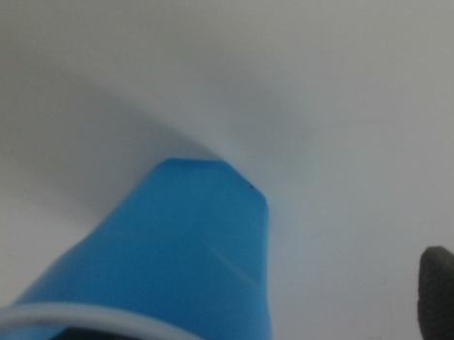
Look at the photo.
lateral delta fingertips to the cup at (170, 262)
Just about 33mm to the left.
